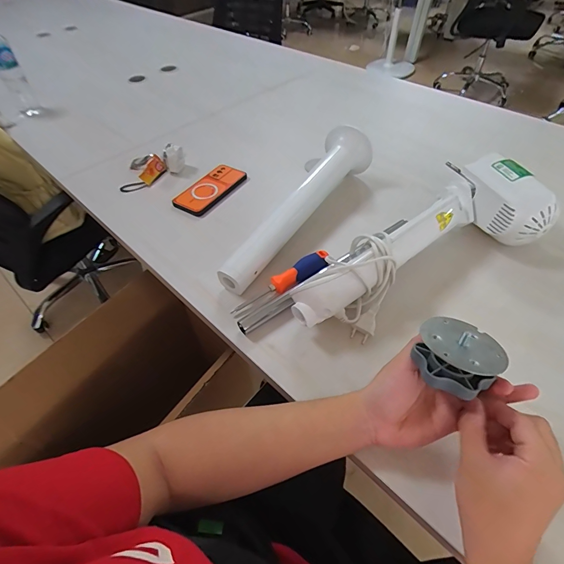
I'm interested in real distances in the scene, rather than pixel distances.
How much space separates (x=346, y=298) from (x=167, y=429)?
273mm

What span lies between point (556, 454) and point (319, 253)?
0.376 meters

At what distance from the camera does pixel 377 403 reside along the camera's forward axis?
0.374 m

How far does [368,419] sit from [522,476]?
13.6cm

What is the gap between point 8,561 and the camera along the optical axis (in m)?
0.197

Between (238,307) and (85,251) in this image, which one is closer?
(238,307)

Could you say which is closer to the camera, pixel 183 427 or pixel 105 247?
pixel 183 427

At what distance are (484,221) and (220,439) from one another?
0.535 metres

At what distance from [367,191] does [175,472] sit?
0.600 meters

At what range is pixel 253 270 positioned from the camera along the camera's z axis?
55.2 cm

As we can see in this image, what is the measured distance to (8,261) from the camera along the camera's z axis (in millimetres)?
1141

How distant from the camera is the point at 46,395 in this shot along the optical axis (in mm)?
749

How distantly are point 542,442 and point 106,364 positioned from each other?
810 mm

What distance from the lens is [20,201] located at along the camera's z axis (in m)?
1.002

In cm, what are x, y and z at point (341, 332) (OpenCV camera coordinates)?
(8.5, 7.3, 50.5)

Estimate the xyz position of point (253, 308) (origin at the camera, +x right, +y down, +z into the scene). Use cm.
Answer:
(-4.4, 4.1, 54.4)

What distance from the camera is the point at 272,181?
1446mm

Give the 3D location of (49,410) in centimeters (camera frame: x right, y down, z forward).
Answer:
(-50.0, 27.7, 75.7)

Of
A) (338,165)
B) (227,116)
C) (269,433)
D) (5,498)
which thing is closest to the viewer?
(5,498)

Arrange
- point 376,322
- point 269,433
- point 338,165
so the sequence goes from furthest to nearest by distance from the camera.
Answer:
1. point 338,165
2. point 376,322
3. point 269,433

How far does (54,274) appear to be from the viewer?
1.168 m

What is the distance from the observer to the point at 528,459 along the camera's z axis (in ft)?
0.969

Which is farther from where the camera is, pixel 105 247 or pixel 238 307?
pixel 105 247
